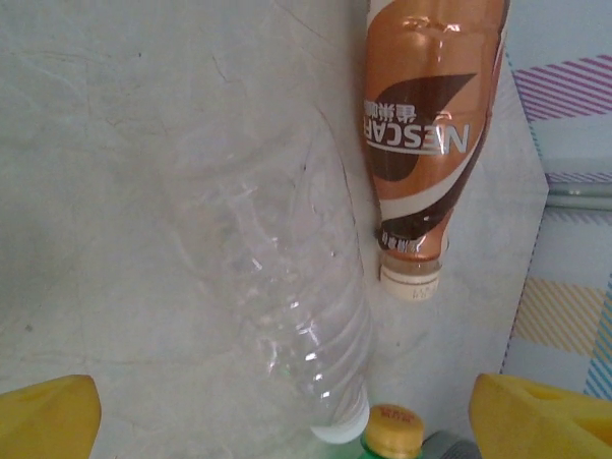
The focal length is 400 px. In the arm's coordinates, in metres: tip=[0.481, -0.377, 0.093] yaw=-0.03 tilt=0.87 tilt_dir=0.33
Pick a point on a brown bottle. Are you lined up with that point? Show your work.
Brown bottle: pixel (434, 53)
Going straight down, the gripper lands at: (142, 328)
Offset right in the picture ≈ 0.100 m
Offset up in the picture ≈ 0.097 m
Picture right, in the arm's axes = (cos(yaw), sin(yaw)) = (cos(-0.03), sin(-0.03)) = (1.000, -0.030)
Picture up, in the arm's axes = (-sin(yaw), cos(yaw)) = (0.030, 1.000)
Move = offset right · picture right + offset up · picture up = 0.100 · (1.000, -0.030) + 0.097 · (0.030, 1.000) = (0.103, 0.094) m
Goal = tip + move = (0.481, -0.377) + (0.103, 0.094) = (0.584, -0.283) m
Length of the move = √(0.103² + 0.094²) = 0.139 m
Lined up (within 0.02 m)? 0.139 ≥ 0.02, so no
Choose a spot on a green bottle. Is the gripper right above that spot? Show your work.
Green bottle: pixel (393, 435)
Going straight down, the gripper lands at: (142, 328)
Offset right in the picture ≈ 0.110 m
Offset up in the picture ≈ -0.081 m
Picture right, in the arm's axes = (cos(yaw), sin(yaw)) = (cos(-0.03), sin(-0.03)) = (1.000, -0.030)
Picture up, in the arm's axes = (-sin(yaw), cos(yaw)) = (0.030, 1.000)
Move = offset right · picture right + offset up · picture up = 0.110 · (1.000, -0.030) + (-0.081) · (0.030, 1.000) = (0.108, -0.084) m
Goal = tip + move = (0.481, -0.377) + (0.108, -0.084) = (0.589, -0.461) m
Length of the move = √(0.108² + (-0.084)²) = 0.137 m
Lined up (within 0.02 m)? 0.137 ≥ 0.02, so no
